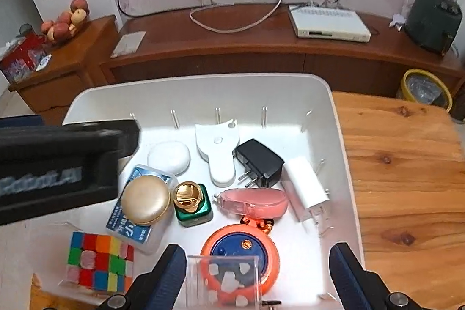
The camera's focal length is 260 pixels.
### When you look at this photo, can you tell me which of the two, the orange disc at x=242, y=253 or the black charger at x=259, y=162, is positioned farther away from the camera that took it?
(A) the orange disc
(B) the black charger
(B)

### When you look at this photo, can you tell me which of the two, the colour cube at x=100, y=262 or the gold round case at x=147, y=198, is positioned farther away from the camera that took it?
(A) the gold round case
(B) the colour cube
(A)

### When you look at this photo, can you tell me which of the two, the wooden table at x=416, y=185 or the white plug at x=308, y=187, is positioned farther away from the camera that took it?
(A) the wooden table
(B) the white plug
(A)

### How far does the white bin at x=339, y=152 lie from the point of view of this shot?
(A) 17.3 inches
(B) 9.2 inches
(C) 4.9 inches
(B)

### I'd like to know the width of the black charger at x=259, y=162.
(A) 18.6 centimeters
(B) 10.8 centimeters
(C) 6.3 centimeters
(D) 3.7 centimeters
(C)

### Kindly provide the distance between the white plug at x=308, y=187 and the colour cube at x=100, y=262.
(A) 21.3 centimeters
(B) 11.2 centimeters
(A)

